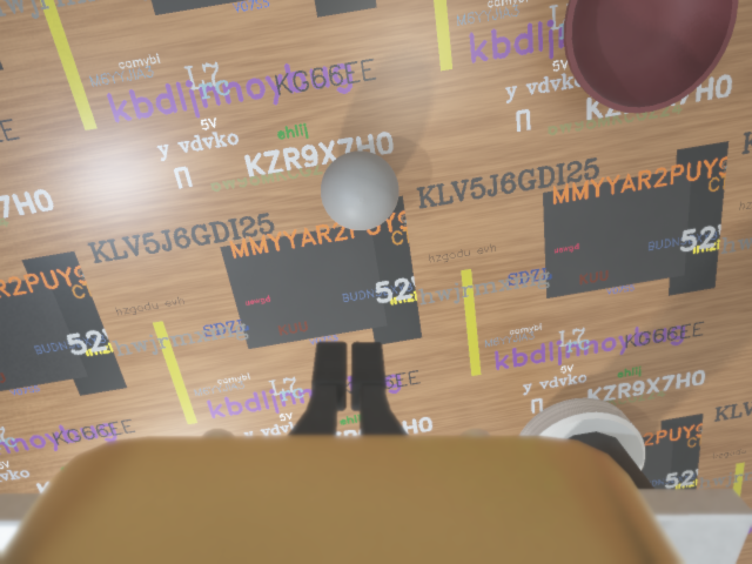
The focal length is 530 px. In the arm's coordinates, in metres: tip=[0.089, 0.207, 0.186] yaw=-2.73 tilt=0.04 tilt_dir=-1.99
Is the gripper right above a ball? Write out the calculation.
Ball: at (360, 190)
Going straight down, the gripper lands at: (342, 204)
Offset right in the picture ≈ 0.009 m
Offset up in the picture ≈ 0.008 m
Picture right, in the arm's axes = (cos(yaw), sin(yaw)) = (cos(-2.73), sin(-2.73)) = (-0.916, -0.400)
Picture up, in the arm's axes = (-sin(yaw), cos(yaw)) = (0.400, -0.916)
Move = offset right · picture right + offset up · picture up = 0.009 · (-0.916, -0.400) + 0.008 · (0.400, -0.916) = (-0.005, -0.011) m
New position = tip + move = (0.089, 0.207) + (-0.005, -0.011) = (0.084, 0.196) m
Length of the move = √((-0.005)² + (-0.011)²) = 0.012 m
Lined up (within 0.02 m)? 0.012 < 0.02, so yes
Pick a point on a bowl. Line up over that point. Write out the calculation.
Bowl: at (645, 48)
Going straight down, the gripper lands at: (342, 204)
Offset right in the picture ≈ 0.166 m
Offset up in the picture ≈ 0.079 m
Picture right, in the arm's axes = (cos(yaw), sin(yaw)) = (cos(-2.73), sin(-2.73)) = (-0.916, -0.400)
Picture up, in the arm's axes = (-sin(yaw), cos(yaw)) = (0.400, -0.916)
Move = offset right · picture right + offset up · picture up = 0.166 · (-0.916, -0.400) + 0.079 · (0.400, -0.916) = (-0.120, -0.139) m
New position = tip + move = (0.089, 0.207) + (-0.120, -0.139) = (-0.031, 0.068) m
Length of the move = √((-0.120)² + (-0.139)²) = 0.184 m
Lined up already (within 0.02 m)? 0.184 ≥ 0.02, so no
